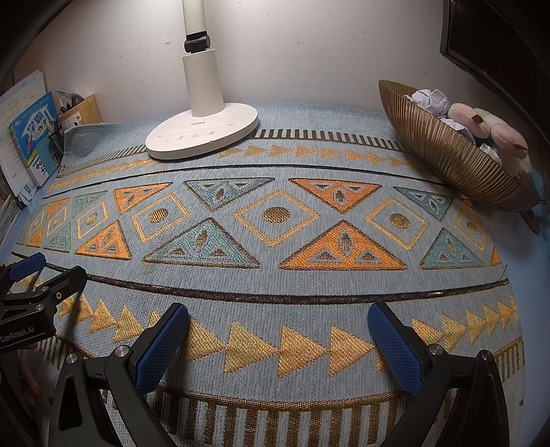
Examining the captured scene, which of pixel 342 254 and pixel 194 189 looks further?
pixel 194 189

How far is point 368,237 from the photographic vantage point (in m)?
0.141

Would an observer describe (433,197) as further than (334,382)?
Yes

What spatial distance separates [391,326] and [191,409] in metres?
0.107

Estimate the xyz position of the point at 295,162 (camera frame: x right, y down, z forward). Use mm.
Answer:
(18, -78, 194)

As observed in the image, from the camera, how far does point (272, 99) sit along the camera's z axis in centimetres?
28.8

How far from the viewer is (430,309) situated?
0.350 feet

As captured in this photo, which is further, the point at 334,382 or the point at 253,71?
the point at 253,71

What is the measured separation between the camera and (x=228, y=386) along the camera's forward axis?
0.087m

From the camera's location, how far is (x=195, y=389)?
8.5 cm

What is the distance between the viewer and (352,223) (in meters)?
0.149

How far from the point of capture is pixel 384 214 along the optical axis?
0.507 ft

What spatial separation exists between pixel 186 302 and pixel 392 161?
0.799 feet

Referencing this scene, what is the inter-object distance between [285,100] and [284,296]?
1.033ft

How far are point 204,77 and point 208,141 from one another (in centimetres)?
11.3

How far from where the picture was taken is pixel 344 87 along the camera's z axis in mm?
260

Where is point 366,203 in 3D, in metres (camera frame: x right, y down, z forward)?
(0.074, -0.033, 0.162)

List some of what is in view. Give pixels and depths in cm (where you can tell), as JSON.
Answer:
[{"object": "scuffed off-white wall", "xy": [309, 52]}, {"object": "ribbed gold leaf-shaped bowl", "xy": [443, 151], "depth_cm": 12.9}]
